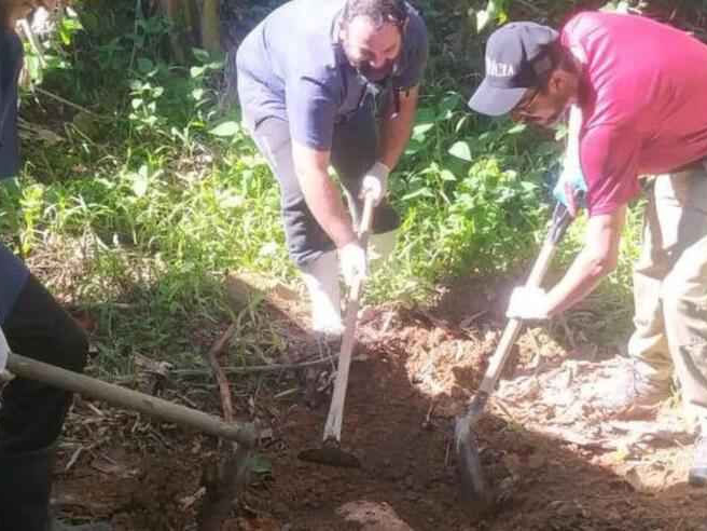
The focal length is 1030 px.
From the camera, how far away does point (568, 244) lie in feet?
14.8

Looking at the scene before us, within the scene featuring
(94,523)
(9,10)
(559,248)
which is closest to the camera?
(9,10)

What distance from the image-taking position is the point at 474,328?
14.1 ft

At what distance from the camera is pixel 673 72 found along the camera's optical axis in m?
3.00

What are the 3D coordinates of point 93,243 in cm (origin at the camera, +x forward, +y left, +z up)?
(449, 114, 10)

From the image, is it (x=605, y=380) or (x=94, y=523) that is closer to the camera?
(x=94, y=523)

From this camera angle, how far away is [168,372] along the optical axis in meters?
3.87

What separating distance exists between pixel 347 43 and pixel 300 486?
1492 millimetres

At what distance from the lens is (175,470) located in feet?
11.1

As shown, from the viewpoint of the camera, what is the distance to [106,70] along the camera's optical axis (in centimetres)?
579

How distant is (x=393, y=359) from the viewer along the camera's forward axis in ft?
13.4

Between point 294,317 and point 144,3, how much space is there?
2817 mm

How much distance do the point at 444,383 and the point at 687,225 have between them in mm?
1156

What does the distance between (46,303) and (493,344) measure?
2.10 metres

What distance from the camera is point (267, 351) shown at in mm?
4136

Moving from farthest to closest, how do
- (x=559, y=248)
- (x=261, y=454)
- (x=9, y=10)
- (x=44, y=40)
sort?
(x=44, y=40) → (x=559, y=248) → (x=261, y=454) → (x=9, y=10)

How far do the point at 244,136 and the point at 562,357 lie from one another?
1.99m

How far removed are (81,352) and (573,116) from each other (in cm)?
165

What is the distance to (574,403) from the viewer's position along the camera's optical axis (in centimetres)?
392

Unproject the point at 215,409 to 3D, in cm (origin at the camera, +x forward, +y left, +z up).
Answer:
(380, 51, -53)

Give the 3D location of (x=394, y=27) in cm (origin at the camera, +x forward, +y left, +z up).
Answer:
(342, -14, 79)

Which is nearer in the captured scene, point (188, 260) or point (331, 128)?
point (331, 128)
